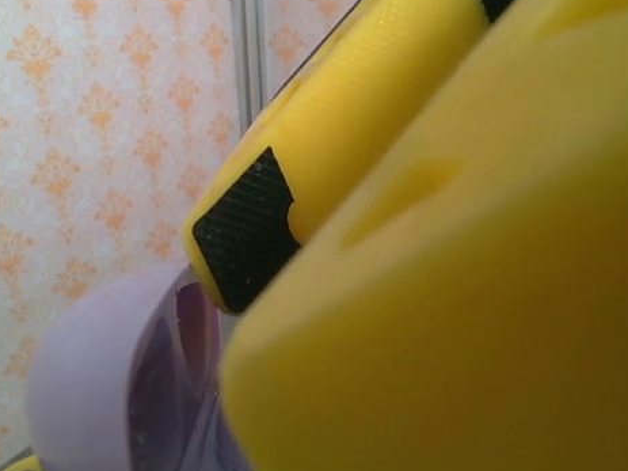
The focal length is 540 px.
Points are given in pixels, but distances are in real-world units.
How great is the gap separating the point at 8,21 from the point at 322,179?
539mm

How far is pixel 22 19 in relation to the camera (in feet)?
1.614

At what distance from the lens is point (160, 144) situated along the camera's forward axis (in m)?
0.685

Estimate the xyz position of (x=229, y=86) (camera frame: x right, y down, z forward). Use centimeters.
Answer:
(-12.7, -22.4, 78.9)

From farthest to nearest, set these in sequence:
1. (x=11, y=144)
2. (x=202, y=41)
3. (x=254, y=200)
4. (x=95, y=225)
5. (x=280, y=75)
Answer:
(x=280, y=75), (x=202, y=41), (x=95, y=225), (x=11, y=144), (x=254, y=200)

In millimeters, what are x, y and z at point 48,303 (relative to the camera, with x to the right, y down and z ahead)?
(-292, 75, 570)

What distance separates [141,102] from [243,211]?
630 millimetres

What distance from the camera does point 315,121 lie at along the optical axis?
7.1 centimetres

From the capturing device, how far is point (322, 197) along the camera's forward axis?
0.072m

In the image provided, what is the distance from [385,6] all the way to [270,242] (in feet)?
0.115

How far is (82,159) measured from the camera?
0.580m

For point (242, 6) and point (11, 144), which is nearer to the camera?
point (11, 144)

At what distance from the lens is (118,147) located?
62.3 cm

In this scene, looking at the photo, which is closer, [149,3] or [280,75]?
[149,3]

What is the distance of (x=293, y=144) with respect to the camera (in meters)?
0.071

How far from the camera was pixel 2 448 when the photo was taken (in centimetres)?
54.6

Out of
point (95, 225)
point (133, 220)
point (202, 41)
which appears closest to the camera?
point (95, 225)

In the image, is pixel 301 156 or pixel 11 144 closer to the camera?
pixel 301 156

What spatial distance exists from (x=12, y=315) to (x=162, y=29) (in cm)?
38.3

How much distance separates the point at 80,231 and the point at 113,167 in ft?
0.281

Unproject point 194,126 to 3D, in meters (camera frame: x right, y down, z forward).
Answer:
(-0.168, -0.152, 0.736)

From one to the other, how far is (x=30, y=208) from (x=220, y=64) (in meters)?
0.354

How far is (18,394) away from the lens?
555mm
